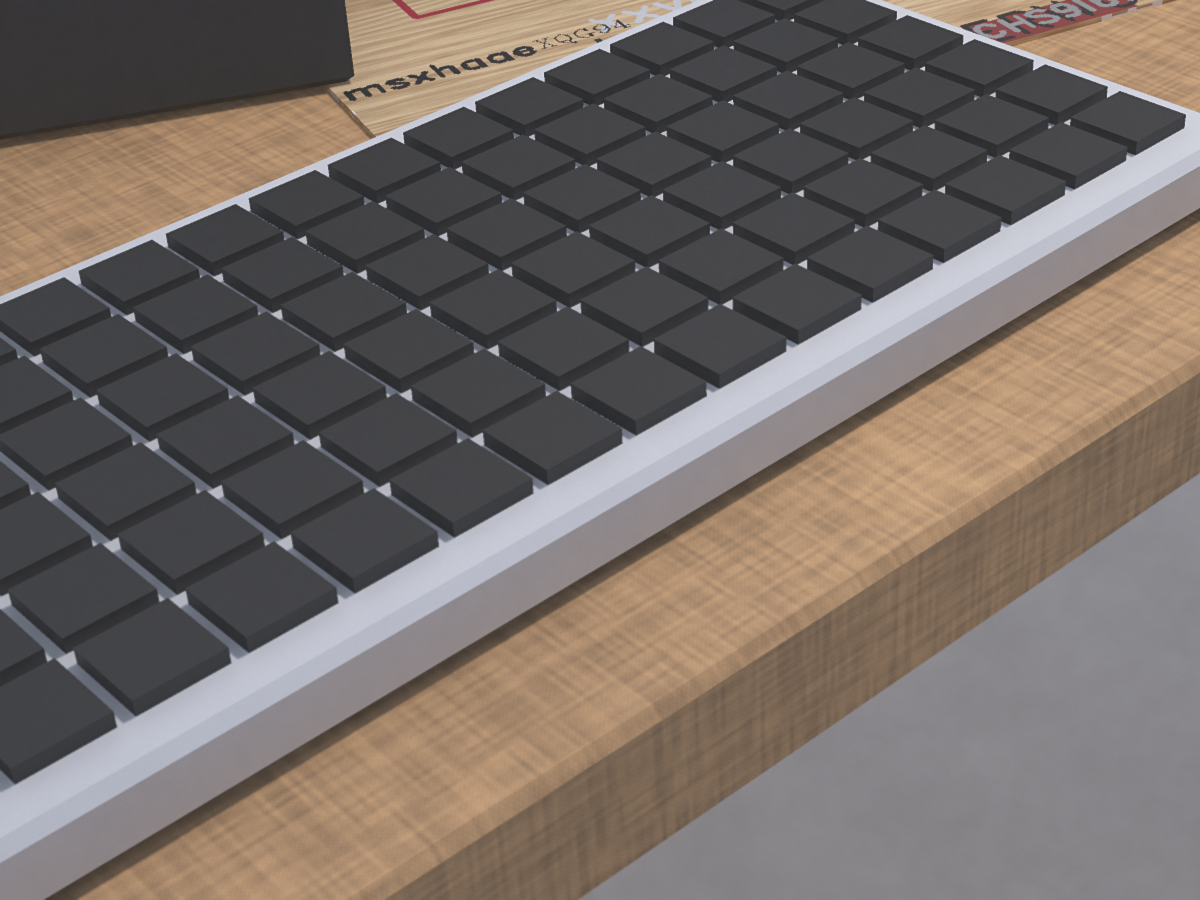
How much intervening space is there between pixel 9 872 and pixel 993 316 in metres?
0.20

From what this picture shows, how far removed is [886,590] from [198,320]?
0.428 ft

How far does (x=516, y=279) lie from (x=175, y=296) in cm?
6.2

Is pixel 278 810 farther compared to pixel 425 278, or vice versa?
pixel 425 278

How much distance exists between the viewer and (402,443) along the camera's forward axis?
34.4cm

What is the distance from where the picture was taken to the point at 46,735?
0.29 m

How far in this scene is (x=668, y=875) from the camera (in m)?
1.19

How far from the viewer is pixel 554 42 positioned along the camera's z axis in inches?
20.01

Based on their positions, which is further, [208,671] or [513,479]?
[513,479]

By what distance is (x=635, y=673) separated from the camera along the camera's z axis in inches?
12.70

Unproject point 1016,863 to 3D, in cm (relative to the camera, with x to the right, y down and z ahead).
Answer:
(23.1, 22.9, 118.3)

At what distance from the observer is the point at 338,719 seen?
0.31 metres

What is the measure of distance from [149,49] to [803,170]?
158 millimetres

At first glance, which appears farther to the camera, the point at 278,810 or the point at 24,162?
the point at 24,162

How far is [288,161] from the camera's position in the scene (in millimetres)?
468

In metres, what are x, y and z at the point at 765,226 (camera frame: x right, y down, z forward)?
(0.031, -0.041, 0.395)

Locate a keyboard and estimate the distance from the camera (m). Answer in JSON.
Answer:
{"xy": [498, 371], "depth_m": 0.360}

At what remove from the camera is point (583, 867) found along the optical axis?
0.32 metres
